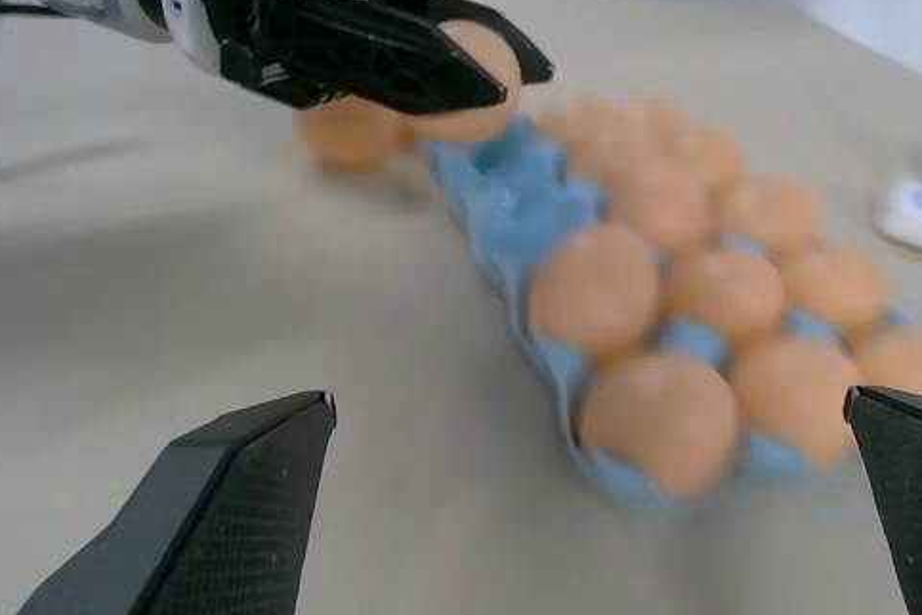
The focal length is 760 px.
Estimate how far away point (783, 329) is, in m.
0.252
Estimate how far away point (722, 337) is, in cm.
24.3
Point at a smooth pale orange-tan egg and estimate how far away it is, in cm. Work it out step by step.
Pixel: (663, 413)
Endpoints: (597, 379), (734, 455)
Size in the image = sqrt((734 - 597)**2 + (455 - 379)**2) = 157 px
Actual size ~ 4.3 cm
Distance = focal length * actual size / size in the image = 760 * 4.3 / 157 = 20.8 cm
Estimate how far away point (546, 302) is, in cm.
23.7
